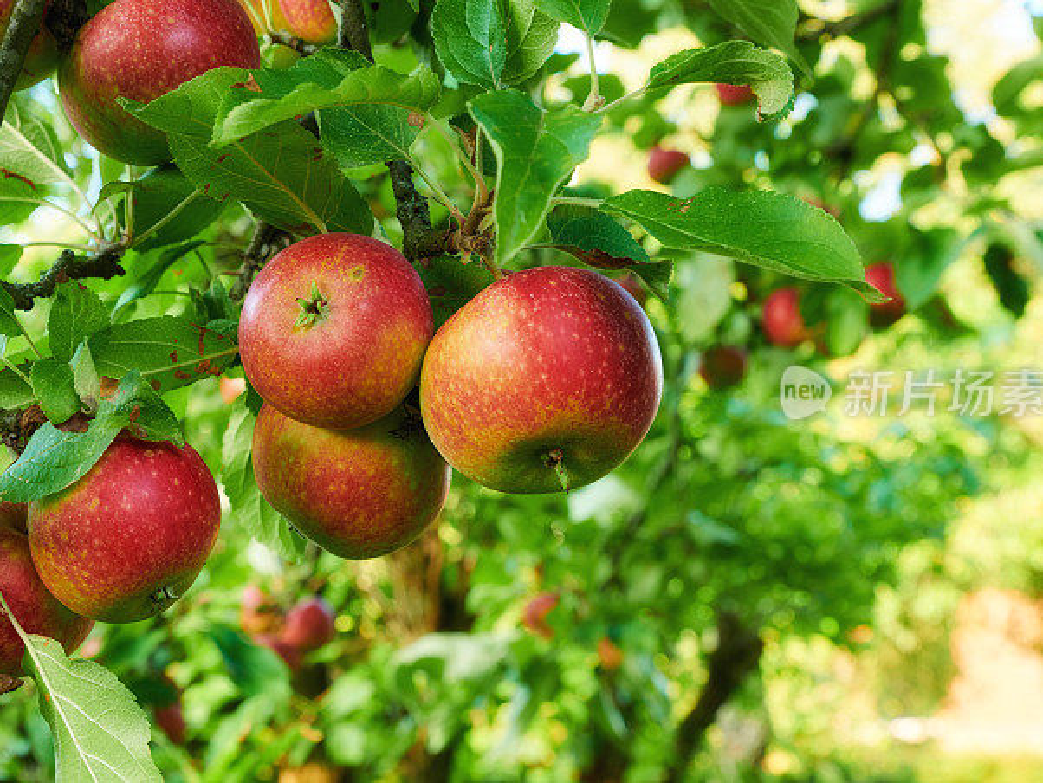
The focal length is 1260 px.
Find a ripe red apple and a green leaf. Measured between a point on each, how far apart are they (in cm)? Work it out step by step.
Ripe red apple: pixel (543, 381), depth ≈ 38.8 cm
Green leaf: pixel (747, 229), depth ≈ 37.2 cm
Gap across the image ≈ 7.5 cm
Depth gap = 38.8 - 37.2 = 1.6 cm
Straight-line distance = √(gap across the image² + depth gap²) = √(7.5² + 1.6²) = 7.7 cm
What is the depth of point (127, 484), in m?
0.41
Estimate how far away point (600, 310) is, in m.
0.39
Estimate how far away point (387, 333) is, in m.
0.40
